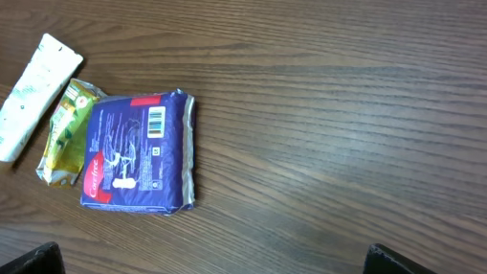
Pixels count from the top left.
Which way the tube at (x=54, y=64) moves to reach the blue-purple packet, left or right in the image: right.
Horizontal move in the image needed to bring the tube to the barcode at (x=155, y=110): right.
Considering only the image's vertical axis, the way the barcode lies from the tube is down.
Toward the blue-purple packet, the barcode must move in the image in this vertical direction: down.
